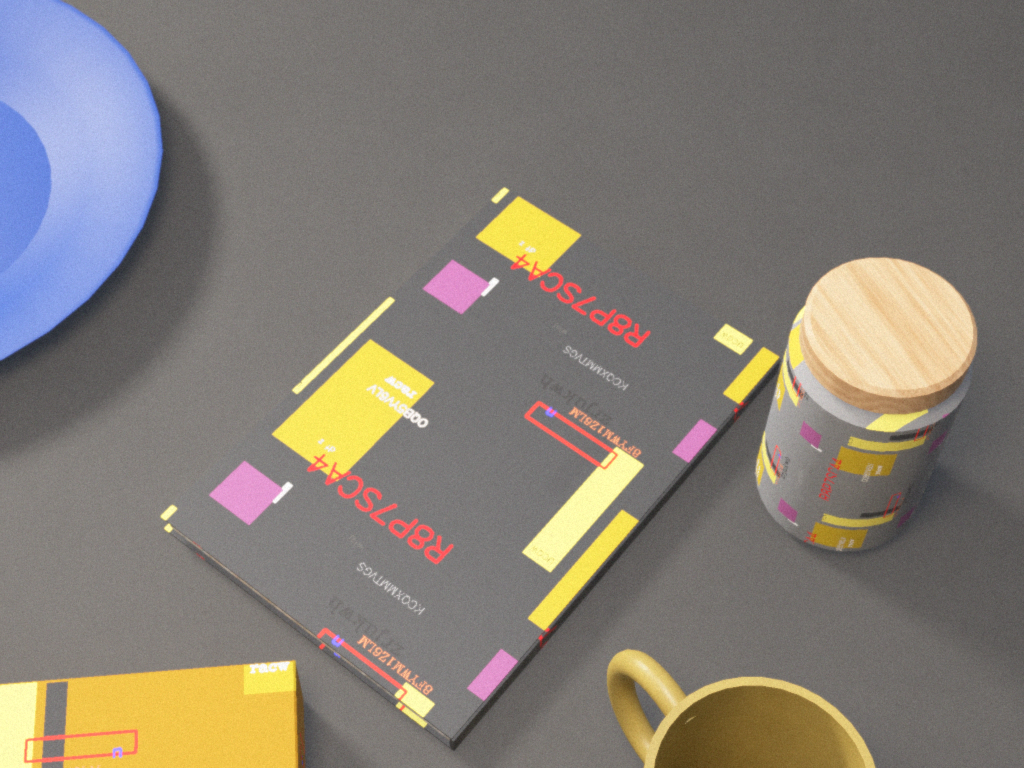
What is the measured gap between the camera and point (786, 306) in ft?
2.479

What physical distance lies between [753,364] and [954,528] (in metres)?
0.108

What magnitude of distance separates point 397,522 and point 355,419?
5.3cm

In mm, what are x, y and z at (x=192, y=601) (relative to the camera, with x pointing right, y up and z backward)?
(-127, -86, -669)

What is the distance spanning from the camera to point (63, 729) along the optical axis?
60.0cm

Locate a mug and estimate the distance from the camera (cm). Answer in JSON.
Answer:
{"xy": [730, 722], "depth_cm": 58.1}

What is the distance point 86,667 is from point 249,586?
69 mm

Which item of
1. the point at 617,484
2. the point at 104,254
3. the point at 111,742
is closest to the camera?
the point at 111,742

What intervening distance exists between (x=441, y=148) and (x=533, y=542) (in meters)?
0.223

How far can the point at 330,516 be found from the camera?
2.228 ft

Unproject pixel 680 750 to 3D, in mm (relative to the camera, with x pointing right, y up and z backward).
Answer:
(58, -127, -585)

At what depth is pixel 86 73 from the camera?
2.642 ft

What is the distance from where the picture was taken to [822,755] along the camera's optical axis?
1.880 ft

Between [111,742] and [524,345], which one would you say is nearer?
[111,742]

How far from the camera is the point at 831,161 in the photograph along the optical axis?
2.638 feet

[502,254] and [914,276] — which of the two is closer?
[914,276]

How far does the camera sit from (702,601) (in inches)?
26.49

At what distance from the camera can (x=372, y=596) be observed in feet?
2.164
